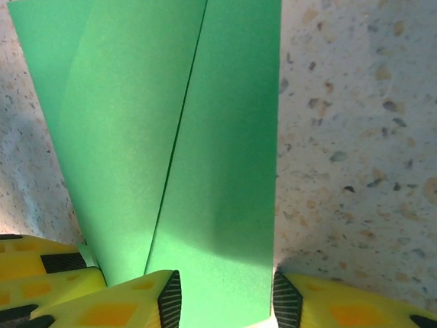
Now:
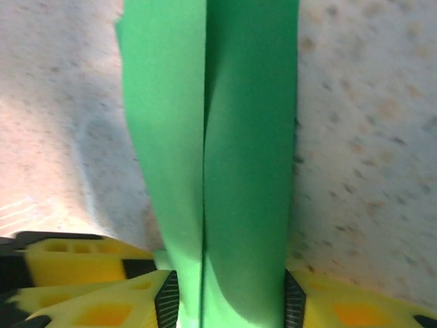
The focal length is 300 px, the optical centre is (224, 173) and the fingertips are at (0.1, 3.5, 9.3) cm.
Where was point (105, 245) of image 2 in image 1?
[25, 243]
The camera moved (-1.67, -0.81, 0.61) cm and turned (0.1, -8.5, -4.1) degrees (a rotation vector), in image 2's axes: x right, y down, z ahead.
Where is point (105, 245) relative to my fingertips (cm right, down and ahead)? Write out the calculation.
Match in image 1: (25, 243)
Lens distortion: small, but the parallax is too slight for a reliable depth
Depth ≈ 15.1 cm
Right of the camera = (x − centre x) × depth ÷ focal length = (105 − 224) × 15.1 ÷ 300 = -6.0 cm
Down from the camera = (y − centre y) × depth ÷ focal length = (245 − 173) × 15.1 ÷ 300 = 3.6 cm
Offset = (right, down, depth) − fingertips = (-6.0, 3.6, 15.1) − (0.1, 3.5, 9.3) = (-6.1, 0.1, 5.8) cm
Between the fingers? no
